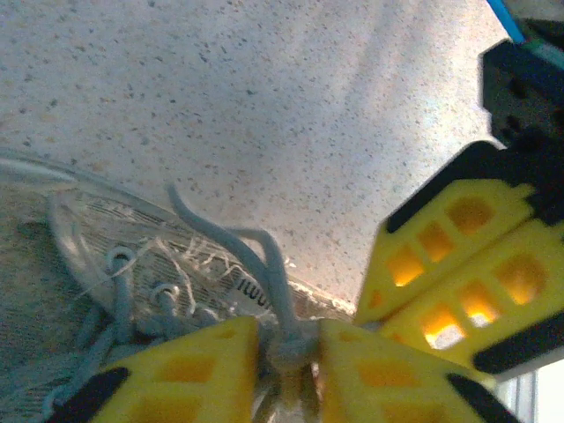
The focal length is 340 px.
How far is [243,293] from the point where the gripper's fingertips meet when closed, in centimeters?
3.4

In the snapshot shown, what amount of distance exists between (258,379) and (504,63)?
0.113 meters

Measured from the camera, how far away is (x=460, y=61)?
0.377 m

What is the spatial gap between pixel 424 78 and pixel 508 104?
24.8 cm

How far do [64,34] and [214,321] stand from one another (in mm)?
145

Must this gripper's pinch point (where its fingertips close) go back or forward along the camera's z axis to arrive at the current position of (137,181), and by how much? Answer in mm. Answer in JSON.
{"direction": "forward", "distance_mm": 66}

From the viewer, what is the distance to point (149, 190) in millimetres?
161

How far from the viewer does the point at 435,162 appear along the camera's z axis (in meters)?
0.307

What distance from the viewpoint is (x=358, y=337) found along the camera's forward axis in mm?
78

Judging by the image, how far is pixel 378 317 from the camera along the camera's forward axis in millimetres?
104

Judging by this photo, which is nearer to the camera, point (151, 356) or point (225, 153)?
point (151, 356)

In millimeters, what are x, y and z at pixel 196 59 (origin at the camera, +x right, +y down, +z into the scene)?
(-47, -84, 189)

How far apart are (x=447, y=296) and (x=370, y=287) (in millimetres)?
24

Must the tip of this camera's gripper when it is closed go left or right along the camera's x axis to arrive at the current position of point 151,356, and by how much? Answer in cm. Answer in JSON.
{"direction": "left", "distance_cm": 2.8}

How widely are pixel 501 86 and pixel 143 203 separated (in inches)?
4.76

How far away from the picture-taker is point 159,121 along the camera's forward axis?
0.170 meters

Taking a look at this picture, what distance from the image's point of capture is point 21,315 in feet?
0.329

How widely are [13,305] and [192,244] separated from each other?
0.054 meters

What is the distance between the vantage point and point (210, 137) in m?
0.184

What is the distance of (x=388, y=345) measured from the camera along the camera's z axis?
0.241ft

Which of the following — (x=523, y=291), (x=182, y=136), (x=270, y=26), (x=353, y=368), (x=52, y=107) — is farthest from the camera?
(x=270, y=26)

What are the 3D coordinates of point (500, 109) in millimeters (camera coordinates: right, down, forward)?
(70, -32, 109)

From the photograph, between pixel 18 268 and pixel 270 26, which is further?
pixel 270 26

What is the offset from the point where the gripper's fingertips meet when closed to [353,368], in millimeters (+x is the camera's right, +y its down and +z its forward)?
(13, -4, -27)

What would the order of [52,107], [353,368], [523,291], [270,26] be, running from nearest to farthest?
[353,368] → [523,291] → [52,107] → [270,26]

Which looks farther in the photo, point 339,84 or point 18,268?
point 339,84

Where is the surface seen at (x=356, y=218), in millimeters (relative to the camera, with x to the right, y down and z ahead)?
(51, 5, 236)
